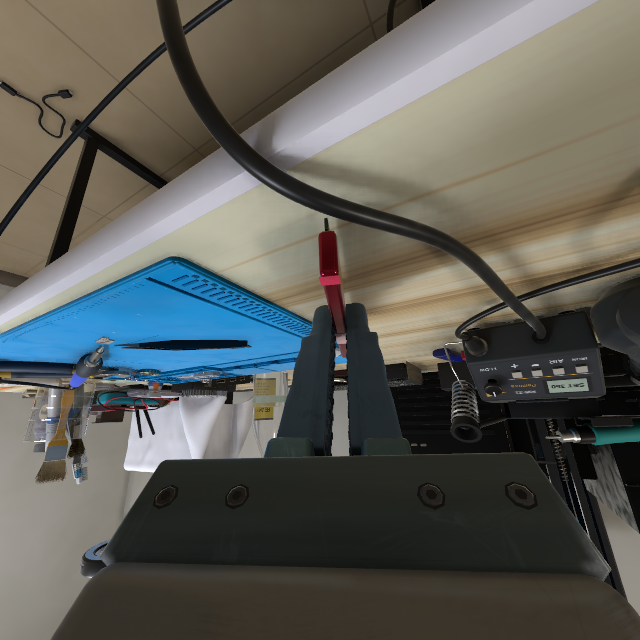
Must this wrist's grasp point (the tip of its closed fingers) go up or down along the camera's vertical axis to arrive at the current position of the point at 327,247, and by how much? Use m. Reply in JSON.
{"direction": "up", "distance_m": 0.024}

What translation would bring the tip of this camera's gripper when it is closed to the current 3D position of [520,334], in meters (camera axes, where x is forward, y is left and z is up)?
(0.076, -0.164, -0.015)

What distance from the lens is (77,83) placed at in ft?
2.338

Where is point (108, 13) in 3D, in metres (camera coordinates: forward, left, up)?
(0.592, 0.452, 0.656)

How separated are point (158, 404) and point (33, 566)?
168.6 cm

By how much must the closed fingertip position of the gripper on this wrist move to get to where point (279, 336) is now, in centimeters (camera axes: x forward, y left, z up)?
(10.1, 5.2, -1.8)

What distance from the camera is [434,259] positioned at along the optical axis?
14.5cm

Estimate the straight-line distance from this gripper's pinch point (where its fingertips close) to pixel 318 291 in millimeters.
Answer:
24

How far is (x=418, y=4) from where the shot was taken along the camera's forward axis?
0.595 metres

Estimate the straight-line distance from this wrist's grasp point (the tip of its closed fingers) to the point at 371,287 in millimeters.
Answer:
29

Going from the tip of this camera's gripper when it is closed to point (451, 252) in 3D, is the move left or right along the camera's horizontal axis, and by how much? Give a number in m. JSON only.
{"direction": "right", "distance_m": 0.040}

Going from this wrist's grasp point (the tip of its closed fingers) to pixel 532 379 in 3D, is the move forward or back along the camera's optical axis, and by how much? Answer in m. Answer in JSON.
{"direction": "forward", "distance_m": 0.080}

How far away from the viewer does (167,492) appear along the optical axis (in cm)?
5.7

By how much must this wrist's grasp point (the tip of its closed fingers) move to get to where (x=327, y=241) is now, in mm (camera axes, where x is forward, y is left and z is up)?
(-69, 10, 26)

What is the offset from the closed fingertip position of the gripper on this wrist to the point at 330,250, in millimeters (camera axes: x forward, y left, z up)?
(-70, 9, 23)

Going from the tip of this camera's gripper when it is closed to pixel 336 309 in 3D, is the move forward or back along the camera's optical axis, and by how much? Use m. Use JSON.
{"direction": "back", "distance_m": 0.045}

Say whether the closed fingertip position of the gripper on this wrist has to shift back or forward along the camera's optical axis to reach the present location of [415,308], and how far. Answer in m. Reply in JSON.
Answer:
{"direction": "forward", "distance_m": 0.048}

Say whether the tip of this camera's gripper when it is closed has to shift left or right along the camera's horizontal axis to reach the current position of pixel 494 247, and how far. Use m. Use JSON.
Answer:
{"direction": "right", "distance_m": 0.073}

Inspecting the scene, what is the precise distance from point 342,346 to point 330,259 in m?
0.092
